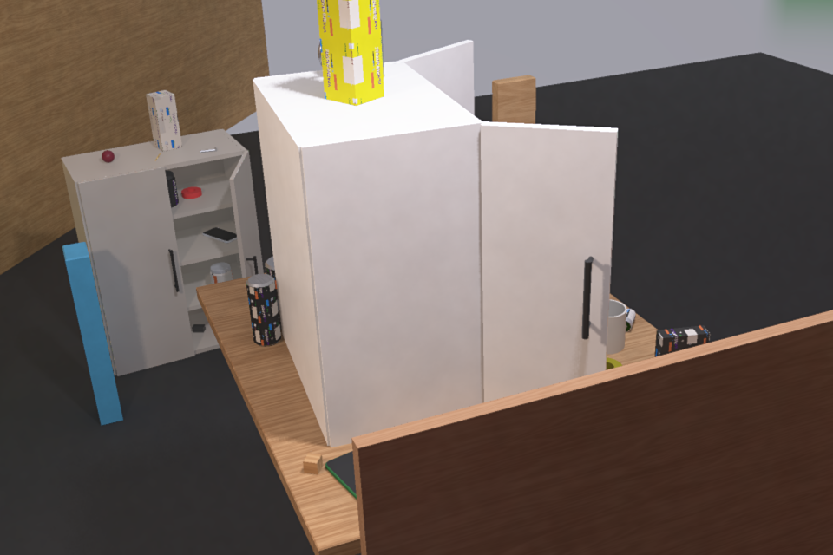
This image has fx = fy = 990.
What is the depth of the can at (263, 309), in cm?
192.5
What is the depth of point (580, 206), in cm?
144.7
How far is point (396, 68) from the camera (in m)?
1.750
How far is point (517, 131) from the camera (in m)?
1.425
